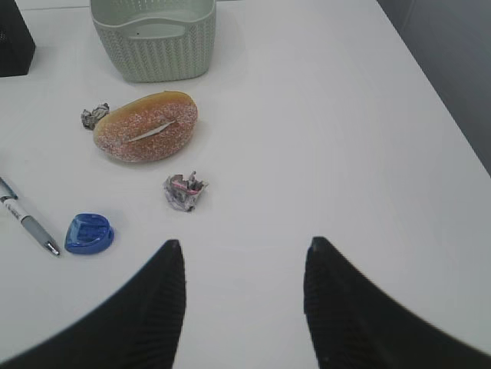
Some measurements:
(1) would 51 centimeters of forward travel leave the gripper short of the small paper scrap at (182, 192)
(a) No (b) Yes
Solution: a
(2) Along the approach direction, how far is the bread at (120, 134) past the fingertips?
(a) 39.7 centimeters (b) 27.1 centimeters
Solution: b
(3) If I want the fingers aimed exactly at the basket at (156, 40), how do I shift them without going forward?
(a) 9.6 centimeters right and 2.8 centimeters up (b) 9.6 centimeters right and 2.8 centimeters down (c) 9.6 centimeters left and 2.8 centimeters up (d) 9.6 centimeters left and 2.8 centimeters down
Solution: c
(4) In gripper-forward terms, how far away is the basket at (156, 40) from the tips?
(a) 81.7 centimeters (b) 37.3 centimeters (c) 178.9 centimeters
Solution: b
(5) In image terms, is the small paper scrap at (182, 192) left of the end effector?
(a) No (b) Yes
Solution: b
(6) From the wrist camera view, is the bread at (120, 134) on the gripper's left side?
(a) Yes (b) No
Solution: a
